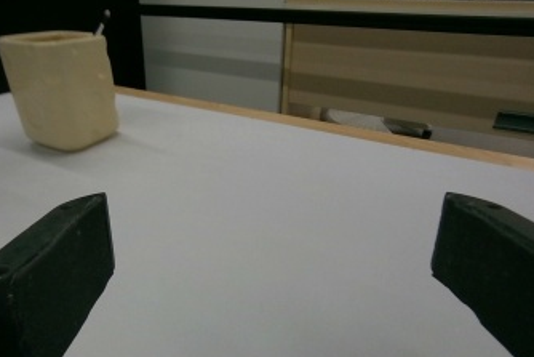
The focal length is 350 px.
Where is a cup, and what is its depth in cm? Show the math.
Location: (55, 60)
Endpoints: (13, 98), (113, 77)
Size in the image = √((113 - 13)² + (98 - 77)²) = 102 px
Actual size ≈ 10.2 cm
Distance = focal length × actual size / size in the image = 350 × 10.2 / 102 = 35.0 cm
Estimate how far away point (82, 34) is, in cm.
37.5
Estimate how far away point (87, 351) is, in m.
0.167
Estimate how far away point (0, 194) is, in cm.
29.4
